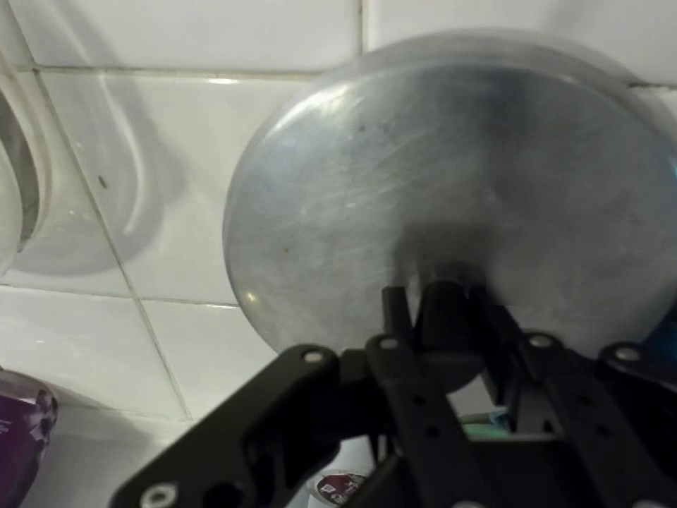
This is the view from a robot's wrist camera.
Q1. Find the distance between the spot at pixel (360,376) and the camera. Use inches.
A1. 4.8 in

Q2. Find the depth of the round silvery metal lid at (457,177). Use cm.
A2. 15.6 cm

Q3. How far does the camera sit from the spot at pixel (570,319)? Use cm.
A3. 18.1 cm

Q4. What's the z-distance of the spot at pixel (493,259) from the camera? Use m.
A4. 0.171 m

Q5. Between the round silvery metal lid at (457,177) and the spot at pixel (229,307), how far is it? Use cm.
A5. 13.4 cm

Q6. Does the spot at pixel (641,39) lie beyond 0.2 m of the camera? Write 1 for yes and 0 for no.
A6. 0

